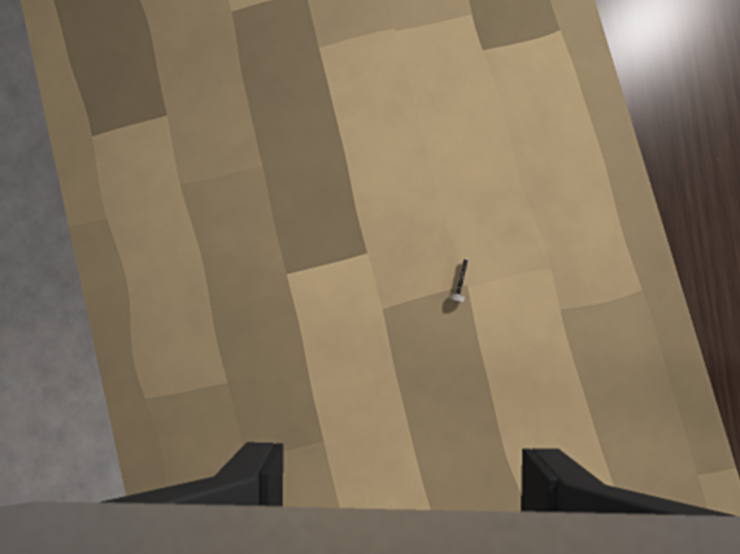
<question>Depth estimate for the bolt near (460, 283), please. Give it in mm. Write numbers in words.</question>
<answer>three hundred fifty-three millimetres</answer>
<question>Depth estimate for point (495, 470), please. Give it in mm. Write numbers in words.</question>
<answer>three hundred fifty-one millimetres</answer>
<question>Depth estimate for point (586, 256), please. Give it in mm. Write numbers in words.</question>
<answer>three hundred sixty millimetres</answer>
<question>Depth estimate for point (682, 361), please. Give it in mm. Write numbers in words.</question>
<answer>three hundred fifty-five millimetres</answer>
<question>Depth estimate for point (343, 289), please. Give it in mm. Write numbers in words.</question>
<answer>three hundred fifty-nine millimetres</answer>
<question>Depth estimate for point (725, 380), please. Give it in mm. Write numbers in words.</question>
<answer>three hundred fifty-five millimetres</answer>
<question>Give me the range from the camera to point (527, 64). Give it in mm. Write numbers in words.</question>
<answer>three hundred sixty-nine millimetres</answer>
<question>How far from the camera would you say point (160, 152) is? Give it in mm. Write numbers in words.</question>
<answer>three hundred sixty-six millimetres</answer>
